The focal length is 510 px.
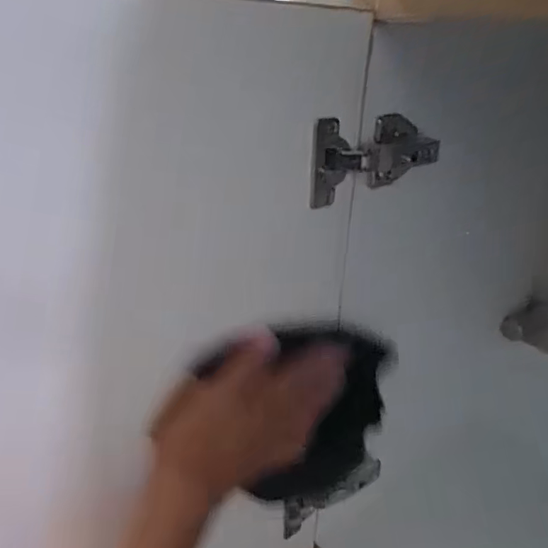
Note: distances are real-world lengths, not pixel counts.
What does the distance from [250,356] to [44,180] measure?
1.163 ft

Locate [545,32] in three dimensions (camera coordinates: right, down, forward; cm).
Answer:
(17.9, -16.0, 33.4)

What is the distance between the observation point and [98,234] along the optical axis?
0.627 m

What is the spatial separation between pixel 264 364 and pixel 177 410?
68mm

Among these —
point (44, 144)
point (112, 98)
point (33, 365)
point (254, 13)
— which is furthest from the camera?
point (33, 365)

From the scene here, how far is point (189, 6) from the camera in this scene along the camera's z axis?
0.319 metres

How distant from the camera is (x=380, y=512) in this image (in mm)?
595

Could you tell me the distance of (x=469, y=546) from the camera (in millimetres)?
586

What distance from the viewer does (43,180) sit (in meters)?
0.562

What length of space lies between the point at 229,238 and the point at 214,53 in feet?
0.956

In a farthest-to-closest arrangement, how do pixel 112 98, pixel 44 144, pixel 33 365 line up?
pixel 33 365
pixel 44 144
pixel 112 98

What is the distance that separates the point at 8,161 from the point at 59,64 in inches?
6.64

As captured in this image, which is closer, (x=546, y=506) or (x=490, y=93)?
(x=490, y=93)

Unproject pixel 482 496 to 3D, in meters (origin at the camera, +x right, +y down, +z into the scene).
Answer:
(0.249, 0.266, 0.603)

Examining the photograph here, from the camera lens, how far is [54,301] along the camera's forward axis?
2.234ft

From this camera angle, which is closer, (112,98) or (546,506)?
(112,98)

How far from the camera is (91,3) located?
0.336 meters

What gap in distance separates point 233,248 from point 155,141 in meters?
0.191

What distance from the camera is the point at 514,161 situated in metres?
0.451

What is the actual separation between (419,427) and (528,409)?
13.1cm

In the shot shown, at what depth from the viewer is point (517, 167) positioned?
45.9 centimetres

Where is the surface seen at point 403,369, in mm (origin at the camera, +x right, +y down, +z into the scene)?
(158, 117, 614)

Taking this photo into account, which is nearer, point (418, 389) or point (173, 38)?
point (173, 38)
